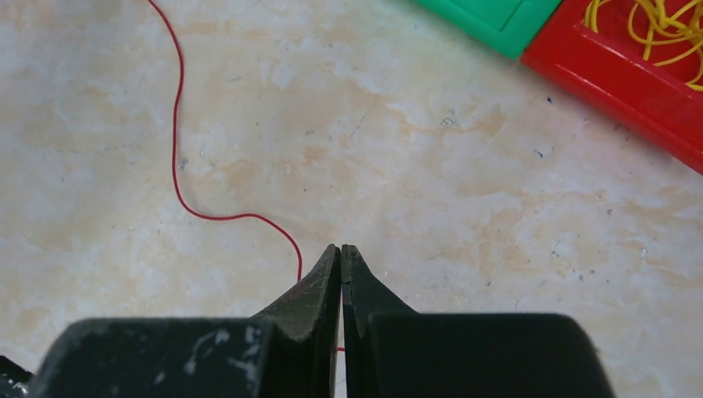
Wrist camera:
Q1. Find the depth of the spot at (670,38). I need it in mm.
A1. 208 mm.

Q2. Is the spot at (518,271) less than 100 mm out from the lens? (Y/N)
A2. N.

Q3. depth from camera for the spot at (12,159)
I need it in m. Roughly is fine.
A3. 0.24 m.

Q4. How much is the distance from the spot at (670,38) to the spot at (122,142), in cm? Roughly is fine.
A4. 34 cm.

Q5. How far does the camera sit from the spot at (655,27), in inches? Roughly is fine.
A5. 8 in.

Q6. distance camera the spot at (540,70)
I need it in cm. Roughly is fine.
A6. 20 cm.

